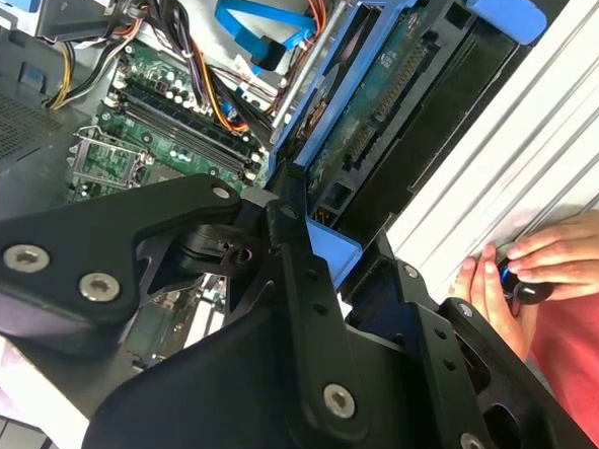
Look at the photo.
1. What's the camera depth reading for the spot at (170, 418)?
~5.8 cm
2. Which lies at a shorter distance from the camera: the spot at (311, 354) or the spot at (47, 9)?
the spot at (311, 354)
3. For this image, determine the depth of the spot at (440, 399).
~7.6 cm
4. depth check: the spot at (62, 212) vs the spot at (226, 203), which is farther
the spot at (226, 203)
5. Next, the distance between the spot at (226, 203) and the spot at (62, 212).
~4.2 cm
